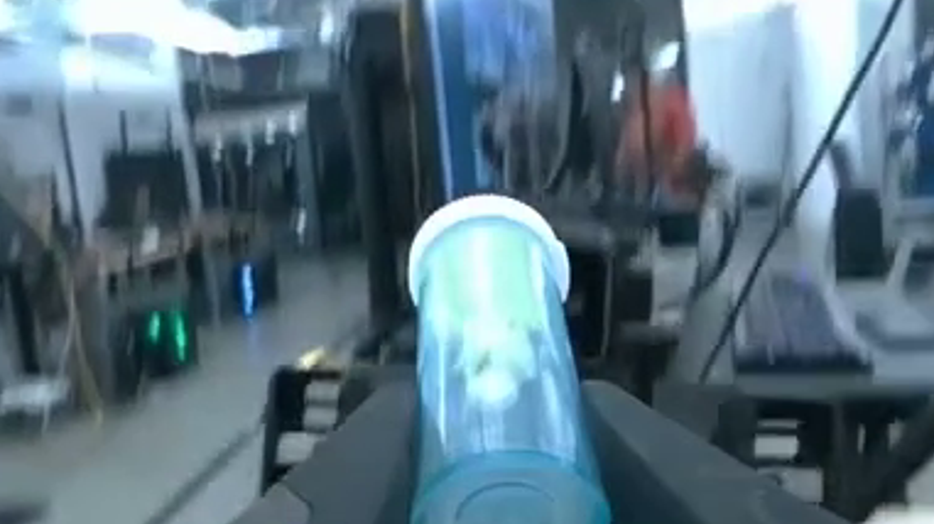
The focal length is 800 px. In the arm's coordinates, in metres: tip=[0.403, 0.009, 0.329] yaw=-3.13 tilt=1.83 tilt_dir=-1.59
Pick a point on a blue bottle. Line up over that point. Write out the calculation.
Blue bottle: pixel (496, 424)
Where the gripper would land: (503, 422)
Gap right in the picture ≈ -0.002 m
Gap up in the picture ≈ -0.022 m
Picture right, in the arm's axes = (cos(yaw), sin(yaw)) = (cos(-3.13), sin(-3.13)) = (-1.000, -0.012)
Picture up, in the arm's axes = (-sin(yaw), cos(yaw)) = (0.012, -1.000)
Move = gap right · picture right + gap up · picture up = -0.002 · (-1.000, -0.012) + (-0.022) · (0.012, -1.000) = (0.002, 0.022) m
Goal = tip + move = (0.403, 0.009) + (0.002, 0.022) = (0.405, 0.031) m
Length of the move = √(0.002² + 0.022²) = 0.022 m
Lined up before moving (within 0.02 m)? 0.022 ≥ 0.02, so no
